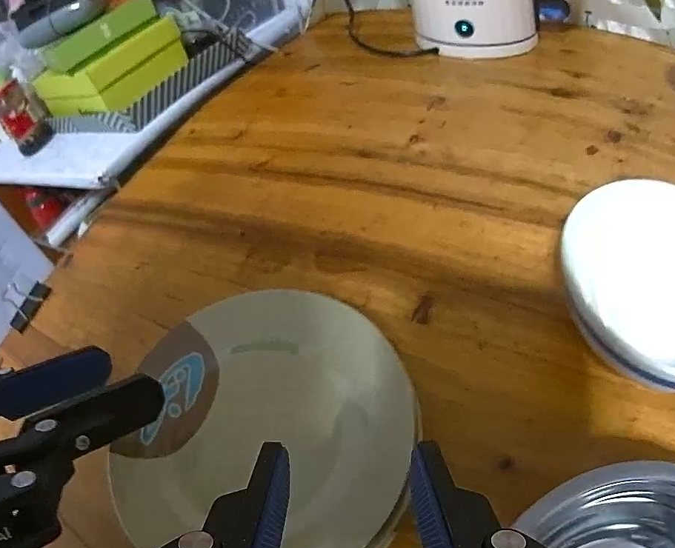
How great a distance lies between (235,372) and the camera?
0.727 feet

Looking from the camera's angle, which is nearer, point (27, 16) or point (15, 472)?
point (15, 472)

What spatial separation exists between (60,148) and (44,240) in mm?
476

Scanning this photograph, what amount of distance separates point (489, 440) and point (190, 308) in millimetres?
206

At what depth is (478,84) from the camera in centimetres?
40.2

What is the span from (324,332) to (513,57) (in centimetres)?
39.8

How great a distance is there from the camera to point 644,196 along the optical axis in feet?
0.623

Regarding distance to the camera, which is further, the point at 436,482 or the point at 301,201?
the point at 301,201

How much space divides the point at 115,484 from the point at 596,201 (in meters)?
0.270

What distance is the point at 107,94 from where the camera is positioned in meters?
0.507

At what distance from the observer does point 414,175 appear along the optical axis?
0.326 metres

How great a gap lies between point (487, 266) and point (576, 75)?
287 millimetres

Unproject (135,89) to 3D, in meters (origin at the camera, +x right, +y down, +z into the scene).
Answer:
(-0.267, -0.255, 0.533)

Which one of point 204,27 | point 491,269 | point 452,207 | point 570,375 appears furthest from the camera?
point 204,27

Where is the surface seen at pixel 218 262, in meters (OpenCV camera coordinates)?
(-0.084, -0.009, 0.316)

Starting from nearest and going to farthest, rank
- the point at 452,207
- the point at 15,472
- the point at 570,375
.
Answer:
the point at 15,472
the point at 570,375
the point at 452,207

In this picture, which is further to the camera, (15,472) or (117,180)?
(117,180)

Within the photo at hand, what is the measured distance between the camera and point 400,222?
0.977 feet

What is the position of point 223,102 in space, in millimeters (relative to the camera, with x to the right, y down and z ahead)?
(-132, -204, 498)

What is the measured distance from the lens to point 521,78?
1.305ft

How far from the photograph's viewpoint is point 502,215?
0.282 m

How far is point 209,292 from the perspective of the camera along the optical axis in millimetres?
299

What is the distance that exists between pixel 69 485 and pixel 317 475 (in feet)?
0.570
